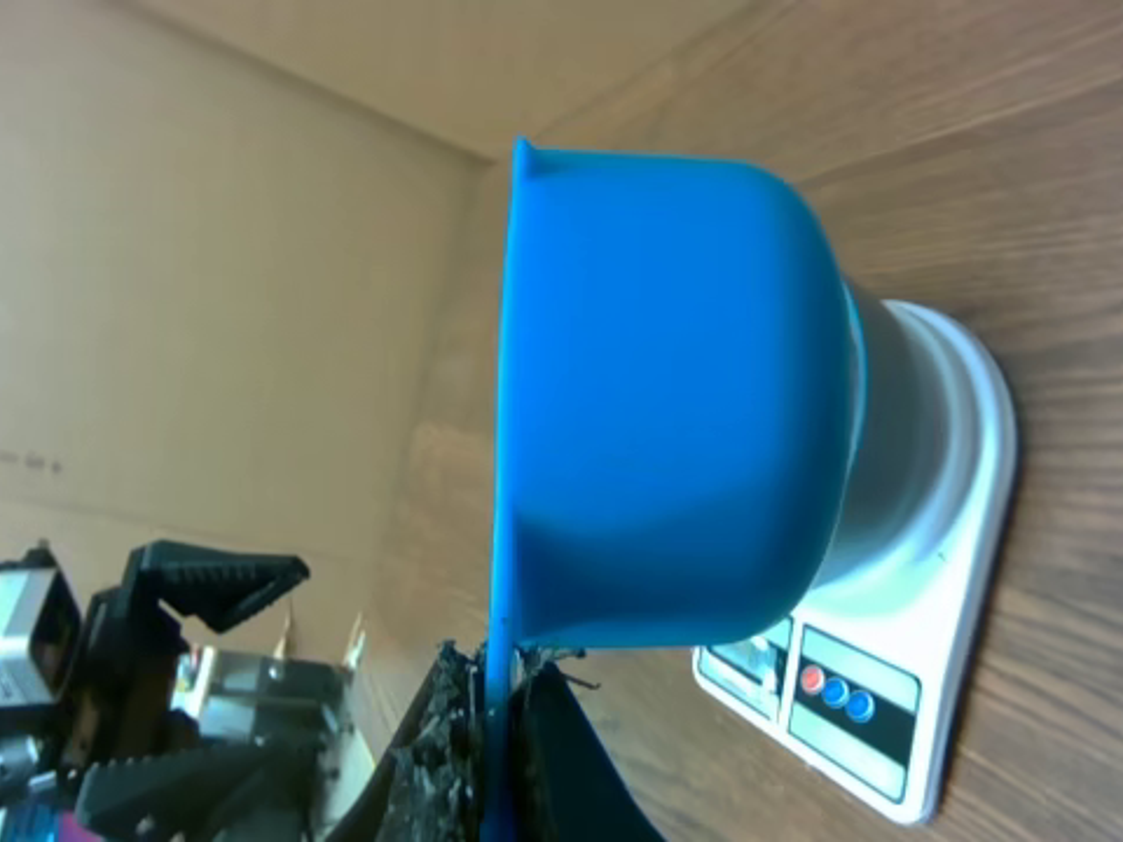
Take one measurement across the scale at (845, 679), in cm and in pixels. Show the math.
Real size: about 20.4 cm
Edge pixels: (802, 757), (982, 346)
Size in the image = sqrt((982 - 802)^2 + (757 - 346)^2) = 449 px
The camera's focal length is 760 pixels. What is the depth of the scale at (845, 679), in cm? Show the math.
Depth = focal length * real size / size in the image = 760 * 20.4 / 449 = 34.5 cm
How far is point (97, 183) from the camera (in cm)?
87.7
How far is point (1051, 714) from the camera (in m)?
0.28
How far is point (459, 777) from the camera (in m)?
0.06
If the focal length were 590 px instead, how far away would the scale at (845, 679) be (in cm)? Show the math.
Depth = focal length * real size / size in the image = 590 * 20.4 / 449 = 26.8 cm
